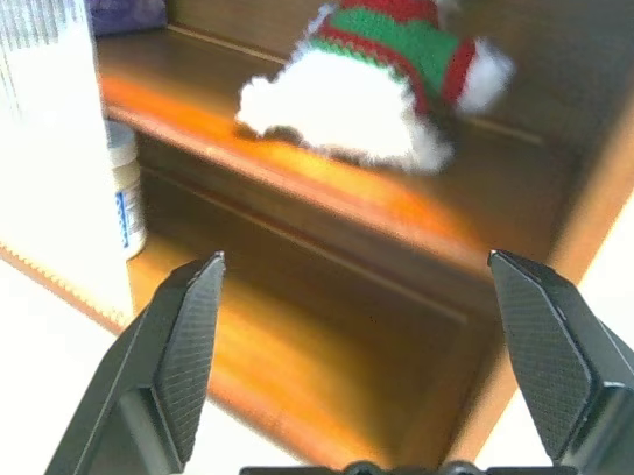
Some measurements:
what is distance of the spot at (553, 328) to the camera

8.2 cm.

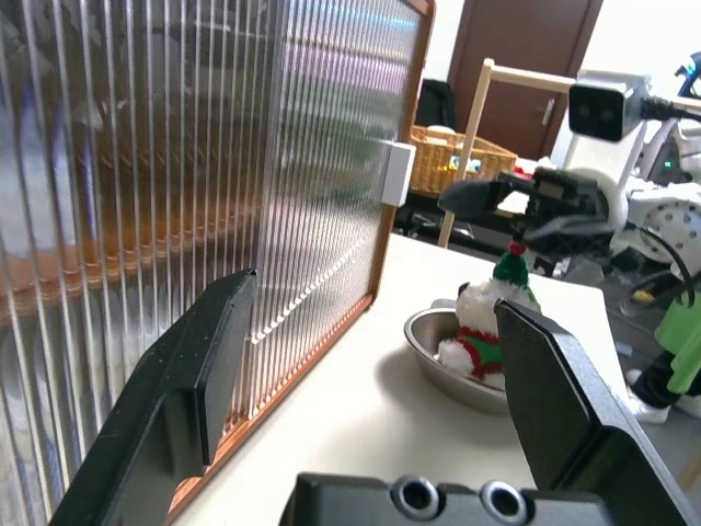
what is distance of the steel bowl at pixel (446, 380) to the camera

36.4 cm.

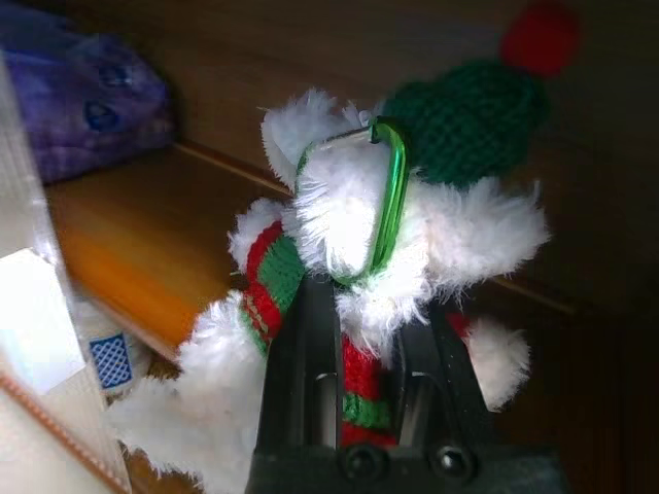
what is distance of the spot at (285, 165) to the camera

10.5 cm.

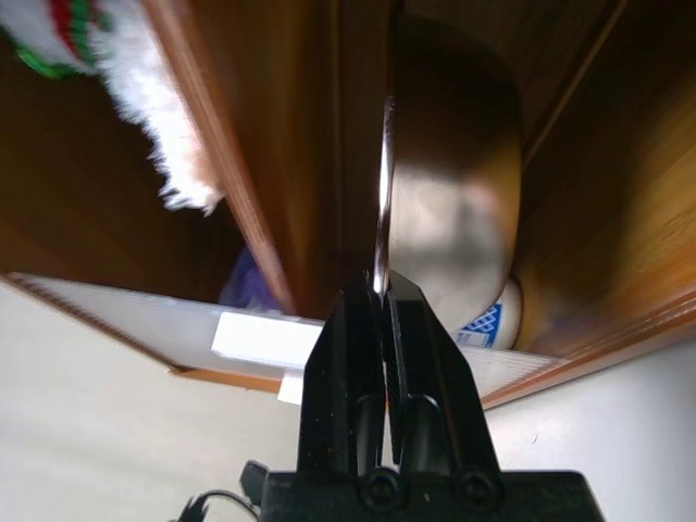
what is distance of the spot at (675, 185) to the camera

15.5 cm.

